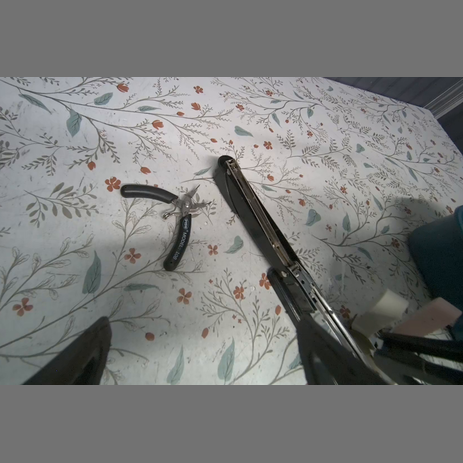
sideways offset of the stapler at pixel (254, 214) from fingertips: right by 6 centimeters
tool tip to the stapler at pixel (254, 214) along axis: 13 centimeters
